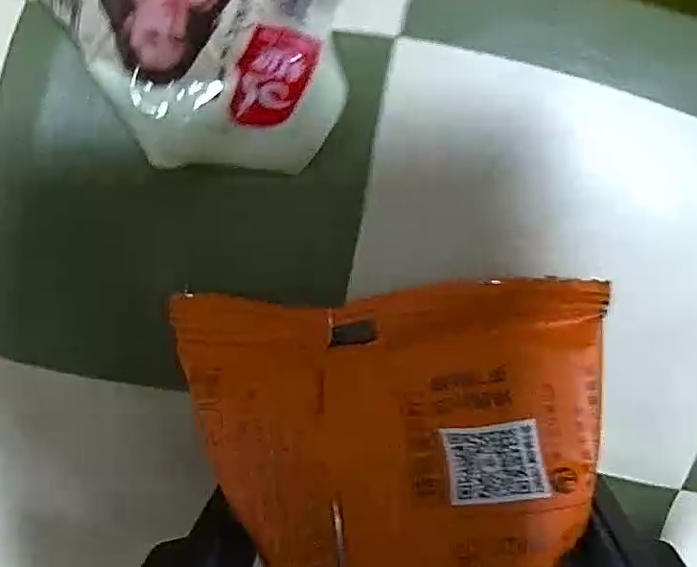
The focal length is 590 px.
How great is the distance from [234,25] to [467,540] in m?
0.092

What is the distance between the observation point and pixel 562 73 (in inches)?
3.94

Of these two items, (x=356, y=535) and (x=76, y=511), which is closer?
(x=356, y=535)

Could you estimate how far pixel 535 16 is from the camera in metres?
0.100

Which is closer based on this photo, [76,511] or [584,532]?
[584,532]

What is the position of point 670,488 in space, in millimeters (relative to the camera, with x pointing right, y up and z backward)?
(67, -42, -103)

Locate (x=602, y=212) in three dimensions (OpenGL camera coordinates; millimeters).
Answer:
(47, 14, -101)

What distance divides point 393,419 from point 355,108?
55mm

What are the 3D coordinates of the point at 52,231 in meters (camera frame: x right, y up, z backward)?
(-0.061, 0.012, -0.110)

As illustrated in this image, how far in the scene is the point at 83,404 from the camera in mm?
113

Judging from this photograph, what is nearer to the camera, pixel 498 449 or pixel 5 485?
pixel 498 449

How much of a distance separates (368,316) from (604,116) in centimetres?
5.8

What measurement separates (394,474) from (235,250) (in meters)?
0.049

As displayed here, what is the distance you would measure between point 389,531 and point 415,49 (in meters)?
0.084

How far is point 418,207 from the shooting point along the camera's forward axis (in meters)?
0.104

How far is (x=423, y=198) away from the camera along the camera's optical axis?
10.4cm

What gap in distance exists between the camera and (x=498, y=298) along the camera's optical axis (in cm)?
8.7

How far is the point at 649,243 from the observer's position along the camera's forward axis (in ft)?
0.329

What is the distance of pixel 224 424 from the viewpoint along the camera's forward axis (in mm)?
92

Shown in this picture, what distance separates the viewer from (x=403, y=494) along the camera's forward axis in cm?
8.7
